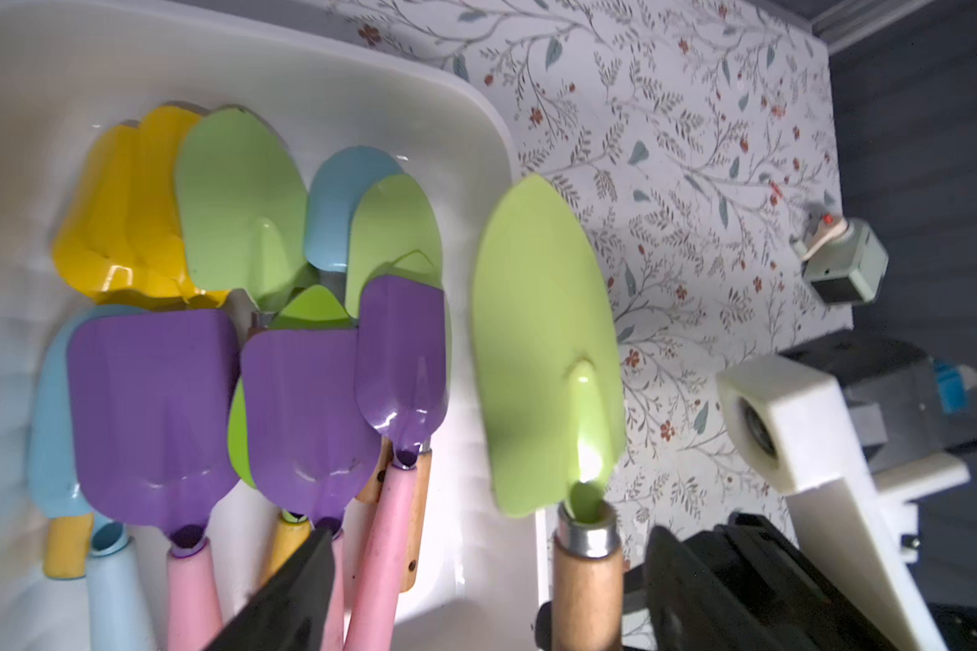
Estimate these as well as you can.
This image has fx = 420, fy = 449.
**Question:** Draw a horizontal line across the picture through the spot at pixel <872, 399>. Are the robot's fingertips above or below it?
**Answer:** In the picture, the robot's fingertips are below the spot at pixel <872, 399>.

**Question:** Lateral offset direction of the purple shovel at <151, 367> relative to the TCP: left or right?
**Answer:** Left, judging by the image.

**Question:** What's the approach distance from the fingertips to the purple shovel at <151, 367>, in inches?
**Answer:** Approx. 3.7 in.

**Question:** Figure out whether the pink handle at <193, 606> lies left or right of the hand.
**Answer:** Left.

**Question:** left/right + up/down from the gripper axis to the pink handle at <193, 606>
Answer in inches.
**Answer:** It's 5.2 in left and 4.3 in down in the gripper's frame.

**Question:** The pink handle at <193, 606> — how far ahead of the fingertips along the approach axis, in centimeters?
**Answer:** 5.1 cm along the approach axis.

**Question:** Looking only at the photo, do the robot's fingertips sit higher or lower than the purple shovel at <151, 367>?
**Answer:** The robot's fingertips are lower in the photo.

